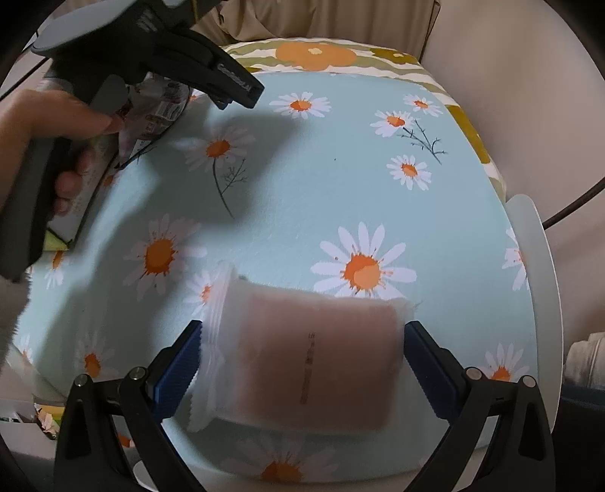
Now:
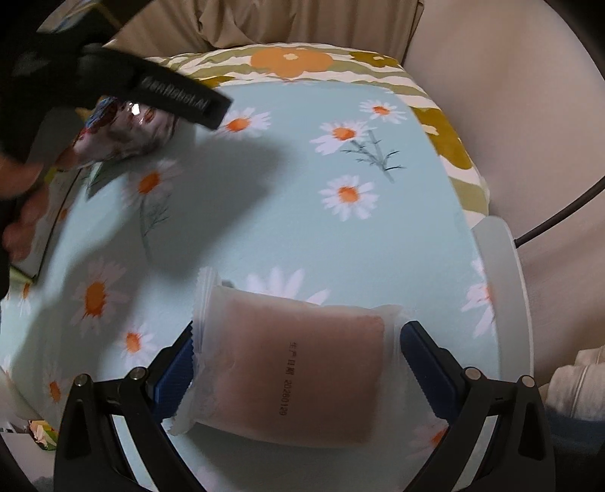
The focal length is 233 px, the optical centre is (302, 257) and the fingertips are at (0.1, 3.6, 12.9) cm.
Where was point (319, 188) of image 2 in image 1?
[385, 162]
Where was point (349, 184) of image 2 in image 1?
[408, 162]
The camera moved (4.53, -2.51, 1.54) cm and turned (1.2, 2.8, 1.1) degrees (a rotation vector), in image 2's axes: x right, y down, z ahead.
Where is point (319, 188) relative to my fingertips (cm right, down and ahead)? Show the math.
In image 1: (385, 162)
Lens distortion: too large to triangulate
Estimated depth ≈ 15.6 cm
Right of the camera ≈ 1.2 cm
Down from the camera ≈ -4.8 cm
From the fingertips = (right, down, depth) - fingertips = (1.2, -4.8, 15.6) - (0.1, 3.6, 12.9) = (1.1, -8.4, 2.7) cm
Would closing now pinch that exact spot? no
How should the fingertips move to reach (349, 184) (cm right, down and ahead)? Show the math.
In image 1: (408, 162)
Lens distortion: too large to triangulate
Estimated depth ≈ 15.8 cm
Right of the camera ≈ 3.4 cm
Down from the camera ≈ -5.2 cm
From the fingertips = (right, down, depth) - fingertips = (3.4, -5.2, 15.8) - (0.1, 3.6, 12.9) = (3.3, -8.8, 2.9) cm
Would closing now pinch that exact spot? no
